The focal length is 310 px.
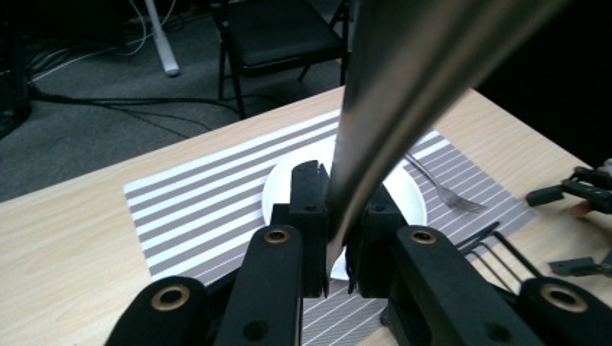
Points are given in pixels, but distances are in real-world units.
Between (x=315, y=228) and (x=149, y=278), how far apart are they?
0.316 m

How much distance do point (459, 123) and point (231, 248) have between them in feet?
1.354

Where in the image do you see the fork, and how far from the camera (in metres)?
[448, 195], 0.417 metres

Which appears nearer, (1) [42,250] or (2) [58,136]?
(1) [42,250]

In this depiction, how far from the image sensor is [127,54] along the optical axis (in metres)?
1.715

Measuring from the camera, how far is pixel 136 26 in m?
1.916

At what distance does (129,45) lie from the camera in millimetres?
1773

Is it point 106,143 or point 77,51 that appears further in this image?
point 77,51

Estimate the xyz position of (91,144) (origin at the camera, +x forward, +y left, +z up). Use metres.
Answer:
(1.285, 0.882, 0.114)

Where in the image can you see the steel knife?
(404, 87)

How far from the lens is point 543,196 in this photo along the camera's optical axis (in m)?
0.396

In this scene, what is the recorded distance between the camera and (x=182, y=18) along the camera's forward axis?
201.9 cm

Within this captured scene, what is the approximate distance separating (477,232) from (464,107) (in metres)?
0.256

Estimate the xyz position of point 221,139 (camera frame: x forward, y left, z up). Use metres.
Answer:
(0.468, 0.124, 0.050)

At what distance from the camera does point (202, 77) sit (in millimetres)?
1613

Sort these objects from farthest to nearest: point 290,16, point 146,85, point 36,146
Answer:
point 146,85, point 36,146, point 290,16

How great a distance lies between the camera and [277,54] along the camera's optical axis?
1.020 m

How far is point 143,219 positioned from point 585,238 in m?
0.547

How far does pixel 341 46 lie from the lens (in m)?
1.097
